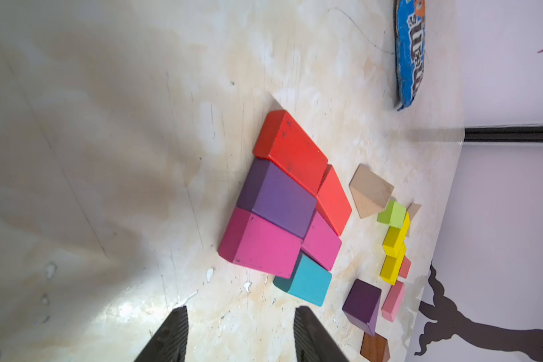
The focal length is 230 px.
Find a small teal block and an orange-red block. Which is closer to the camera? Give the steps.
Small teal block: pixel (308, 283), depth ≈ 17.9 cm
Orange-red block: pixel (284, 145), depth ≈ 13.5 cm
Compare the depths: 13.5 < 17.9
Answer: orange-red block
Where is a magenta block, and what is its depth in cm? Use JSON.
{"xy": [257, 246], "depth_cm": 13.3}
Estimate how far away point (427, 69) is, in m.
0.336
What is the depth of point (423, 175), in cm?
41.9
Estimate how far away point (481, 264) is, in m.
0.602
